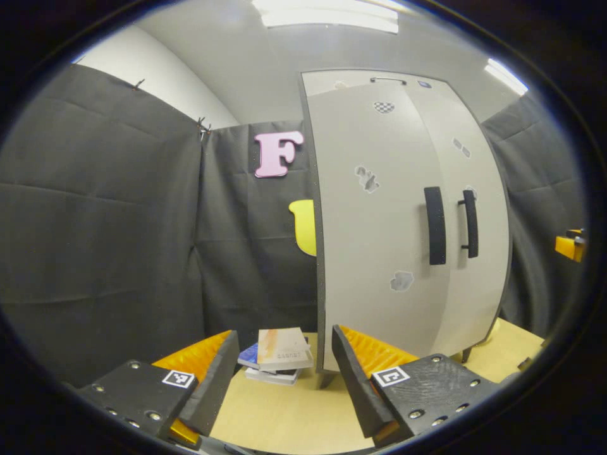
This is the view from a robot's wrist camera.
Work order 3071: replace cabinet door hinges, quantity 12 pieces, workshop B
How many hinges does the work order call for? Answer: 12 pieces
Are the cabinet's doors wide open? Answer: No, the cabinet's doors are closed.
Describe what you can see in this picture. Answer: Your two gripper fingers point toward a light grey cabinet with black handles, beside a small stack of books on a pale wooden surface, with dark curtains and a pink letter F behind.
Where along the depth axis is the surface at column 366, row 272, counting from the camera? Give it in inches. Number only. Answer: 16
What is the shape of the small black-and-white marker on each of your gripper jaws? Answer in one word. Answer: Square
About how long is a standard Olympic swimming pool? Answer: 50 metres
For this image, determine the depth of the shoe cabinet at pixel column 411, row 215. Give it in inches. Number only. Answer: 15
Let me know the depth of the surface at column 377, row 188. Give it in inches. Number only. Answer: 17
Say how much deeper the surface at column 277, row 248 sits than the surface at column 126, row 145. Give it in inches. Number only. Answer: 21
